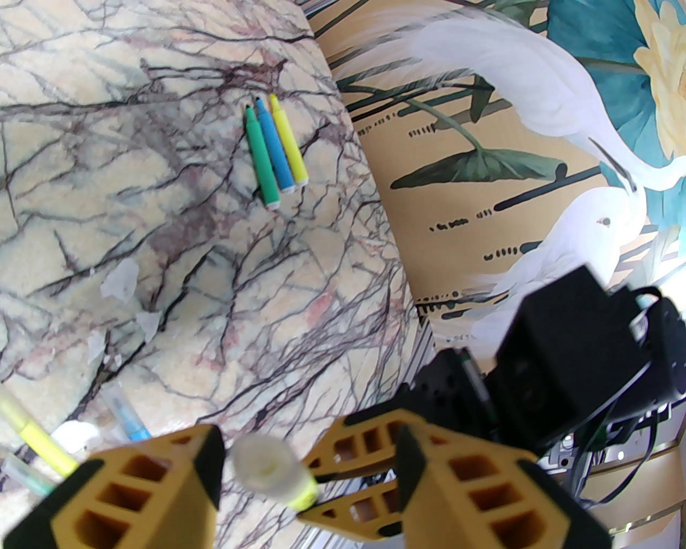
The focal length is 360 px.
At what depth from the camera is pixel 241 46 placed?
0.387m

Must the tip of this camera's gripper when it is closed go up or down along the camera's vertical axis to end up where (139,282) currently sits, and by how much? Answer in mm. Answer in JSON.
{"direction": "up", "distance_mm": 32}

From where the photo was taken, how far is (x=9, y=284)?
0.151 metres

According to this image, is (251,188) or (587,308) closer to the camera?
(587,308)

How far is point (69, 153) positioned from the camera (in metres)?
0.197

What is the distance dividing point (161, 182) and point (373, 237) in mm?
391

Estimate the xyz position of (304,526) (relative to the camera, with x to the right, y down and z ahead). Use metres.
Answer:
(-0.007, 0.285, 0.307)

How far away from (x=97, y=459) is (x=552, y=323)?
4.78 inches

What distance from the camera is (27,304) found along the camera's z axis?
0.160 m

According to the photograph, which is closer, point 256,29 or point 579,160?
point 256,29

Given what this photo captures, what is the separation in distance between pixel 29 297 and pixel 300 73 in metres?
0.482

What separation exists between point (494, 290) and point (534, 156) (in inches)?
11.13

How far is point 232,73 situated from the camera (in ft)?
1.185

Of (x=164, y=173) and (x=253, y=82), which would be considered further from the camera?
(x=253, y=82)

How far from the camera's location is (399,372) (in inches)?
22.30

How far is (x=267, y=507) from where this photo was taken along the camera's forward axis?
0.904 ft

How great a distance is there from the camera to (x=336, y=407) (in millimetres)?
401

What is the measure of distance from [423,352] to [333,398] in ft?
1.150

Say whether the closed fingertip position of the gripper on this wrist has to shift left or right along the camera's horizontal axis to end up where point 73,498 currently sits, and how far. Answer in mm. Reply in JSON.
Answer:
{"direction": "left", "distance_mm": 41}

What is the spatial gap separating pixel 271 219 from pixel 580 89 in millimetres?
606

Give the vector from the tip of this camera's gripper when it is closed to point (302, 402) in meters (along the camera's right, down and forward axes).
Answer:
(-0.005, 0.099, 0.261)

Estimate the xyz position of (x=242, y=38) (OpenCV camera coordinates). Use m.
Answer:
(-0.090, -0.292, 0.390)

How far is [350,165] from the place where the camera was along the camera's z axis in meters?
0.567

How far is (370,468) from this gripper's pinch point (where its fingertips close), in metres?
0.064

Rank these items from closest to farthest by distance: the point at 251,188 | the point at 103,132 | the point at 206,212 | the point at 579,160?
the point at 103,132, the point at 206,212, the point at 251,188, the point at 579,160

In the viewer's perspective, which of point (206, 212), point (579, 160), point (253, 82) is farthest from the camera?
point (579, 160)

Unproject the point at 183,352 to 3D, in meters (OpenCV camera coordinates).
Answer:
(-0.097, 0.067, 0.252)
